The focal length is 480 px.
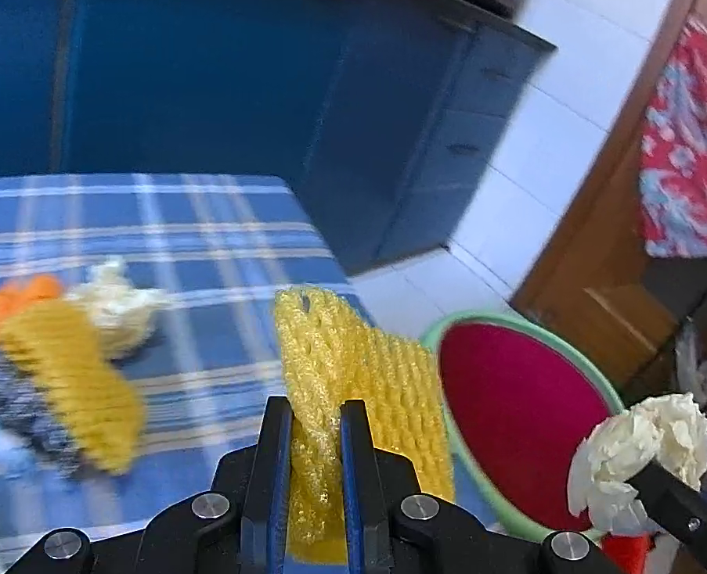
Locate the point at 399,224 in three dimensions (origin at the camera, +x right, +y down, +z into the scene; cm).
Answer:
(12.8, -17.1, 132.7)

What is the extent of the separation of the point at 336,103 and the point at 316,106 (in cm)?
4.6

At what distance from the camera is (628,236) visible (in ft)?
3.962

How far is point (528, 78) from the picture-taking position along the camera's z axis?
1278mm

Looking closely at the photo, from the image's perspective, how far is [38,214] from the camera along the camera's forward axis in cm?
32.8

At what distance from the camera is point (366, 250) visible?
1295 millimetres

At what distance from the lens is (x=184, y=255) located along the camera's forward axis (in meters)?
0.352

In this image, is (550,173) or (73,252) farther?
(550,173)

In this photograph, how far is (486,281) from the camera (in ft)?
5.176

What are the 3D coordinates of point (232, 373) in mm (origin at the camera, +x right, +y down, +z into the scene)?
(-74, 53, 286)

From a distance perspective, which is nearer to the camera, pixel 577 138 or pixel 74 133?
pixel 74 133

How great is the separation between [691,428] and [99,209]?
0.424 m

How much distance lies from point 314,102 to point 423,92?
0.311 m

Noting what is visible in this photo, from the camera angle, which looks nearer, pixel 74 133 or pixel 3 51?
pixel 3 51

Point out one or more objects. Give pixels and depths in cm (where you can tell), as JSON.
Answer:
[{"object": "desk", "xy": [191, 237], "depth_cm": 37.2}, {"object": "orange scrap", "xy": [11, 307]}, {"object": "yellow foam net", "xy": [355, 378]}]

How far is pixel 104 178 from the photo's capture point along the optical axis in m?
0.398

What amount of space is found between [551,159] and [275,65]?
945mm

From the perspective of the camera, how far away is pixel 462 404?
0.534m
